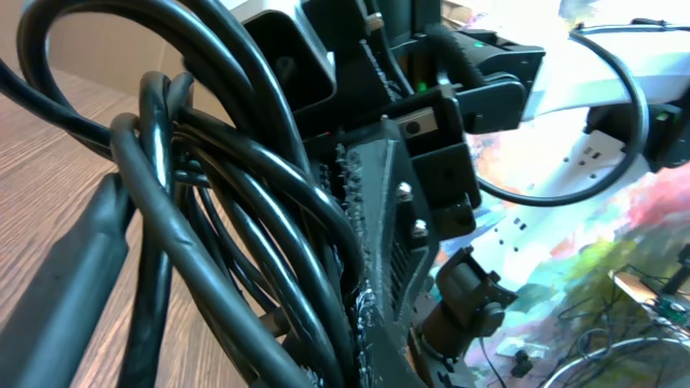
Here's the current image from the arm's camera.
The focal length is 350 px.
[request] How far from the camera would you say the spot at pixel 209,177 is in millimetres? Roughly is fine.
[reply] 84 mm
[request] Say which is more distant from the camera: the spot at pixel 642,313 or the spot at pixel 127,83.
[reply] the spot at pixel 642,313
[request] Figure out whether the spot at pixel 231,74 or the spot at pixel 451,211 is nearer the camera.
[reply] the spot at pixel 231,74
